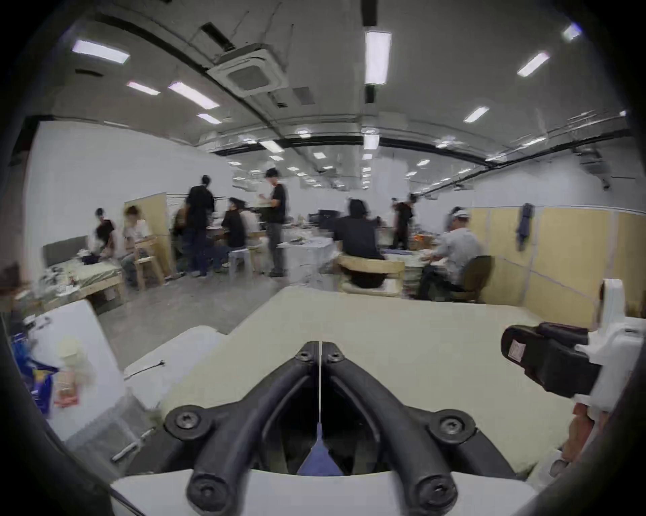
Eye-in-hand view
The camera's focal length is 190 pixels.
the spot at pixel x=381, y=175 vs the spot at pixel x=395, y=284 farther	spot at pixel x=381, y=175
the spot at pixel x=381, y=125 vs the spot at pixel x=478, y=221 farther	spot at pixel x=381, y=125
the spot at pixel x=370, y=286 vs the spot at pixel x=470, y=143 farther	spot at pixel x=470, y=143
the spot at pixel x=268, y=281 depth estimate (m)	2.81
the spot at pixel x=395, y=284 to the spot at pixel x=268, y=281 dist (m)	1.89
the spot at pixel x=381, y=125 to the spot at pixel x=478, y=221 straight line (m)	5.51
